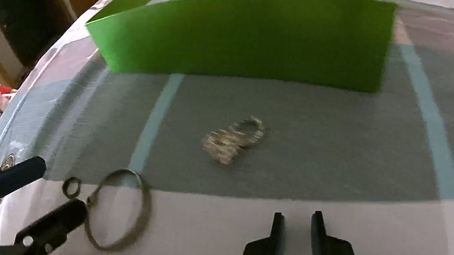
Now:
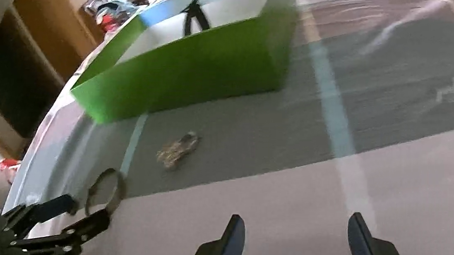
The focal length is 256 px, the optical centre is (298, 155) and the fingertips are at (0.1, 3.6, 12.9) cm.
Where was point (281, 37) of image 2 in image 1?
[386, 30]
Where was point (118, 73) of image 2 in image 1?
[153, 14]
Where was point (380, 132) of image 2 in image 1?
out of view
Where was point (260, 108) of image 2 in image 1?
[351, 110]
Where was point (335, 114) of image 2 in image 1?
[439, 144]
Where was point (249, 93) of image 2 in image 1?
[332, 86]
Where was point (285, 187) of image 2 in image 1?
[389, 228]
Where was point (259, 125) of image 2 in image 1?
[352, 133]
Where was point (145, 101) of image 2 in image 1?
[185, 57]
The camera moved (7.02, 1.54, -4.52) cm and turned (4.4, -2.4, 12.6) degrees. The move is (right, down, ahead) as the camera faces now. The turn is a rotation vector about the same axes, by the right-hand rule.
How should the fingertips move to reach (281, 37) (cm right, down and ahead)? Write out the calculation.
In image 1: (386, 30)
Lens distortion: too large to triangulate
Depth ≈ 22.4 cm
Right of the camera ≈ -1.6 cm
Down from the camera ≈ -11.3 cm
From the fingertips = (right, down, depth) - fingertips = (-1.6, -11.3, 22.4) - (0.1, 3.6, 12.9) = (-1.7, -14.9, 9.5) cm
Would closing now pinch that exact spot? no
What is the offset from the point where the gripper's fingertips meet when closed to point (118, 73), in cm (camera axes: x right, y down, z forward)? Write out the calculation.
In image 1: (153, 14)
Lens distortion: too large to triangulate
Depth ≈ 20.3 cm
Right of the camera ≈ -18.4 cm
Down from the camera ≈ -8.4 cm
From the fingertips = (right, down, depth) - fingertips = (-18.4, -8.4, 20.3) - (0.1, 3.6, 12.9) = (-18.5, -12.0, 7.4) cm
Would closing now pinch that exact spot? no
